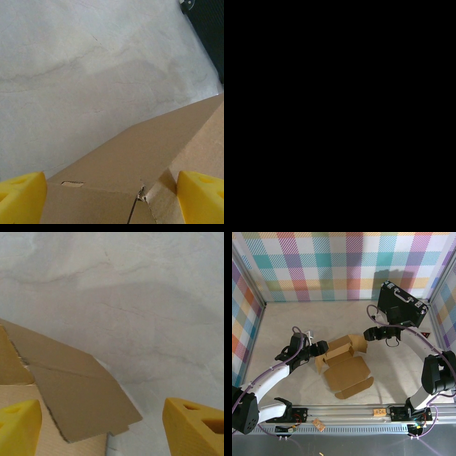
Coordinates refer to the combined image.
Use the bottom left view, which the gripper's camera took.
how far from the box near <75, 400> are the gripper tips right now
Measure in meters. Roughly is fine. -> 0.04m.
